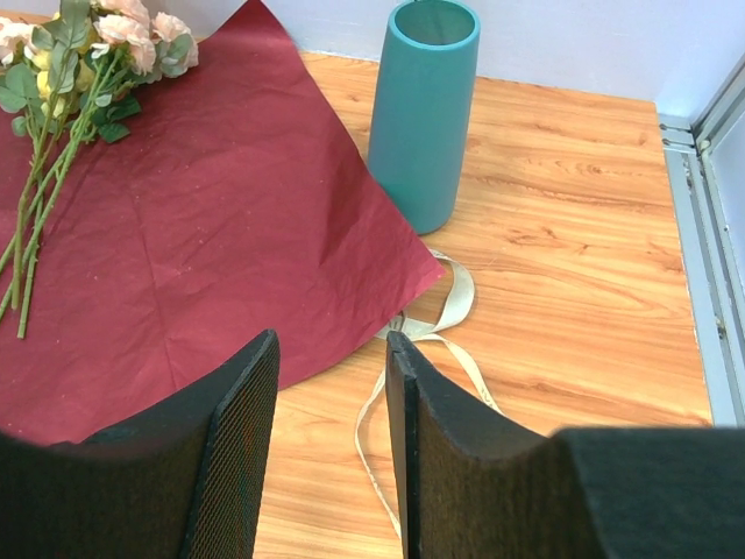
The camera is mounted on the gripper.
How far does the arm still need to advance before the fingertips are even with the paper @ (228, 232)? Use cm. Number only.
29.8
Compared with the jaws, is the paper on the left or the right?
left
Should the hand be moved left or right to match up with the beige ribbon?
right
Check whether the end effector's approach axis comes within 3.4 cm of the vase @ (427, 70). Yes or no?
No.
What distance along the pointing axis separates the jaws from the vase? Use cm. Number only.
27.8
What's the z-distance of the beige ribbon from the camera? Use cm. Number only.
47.3
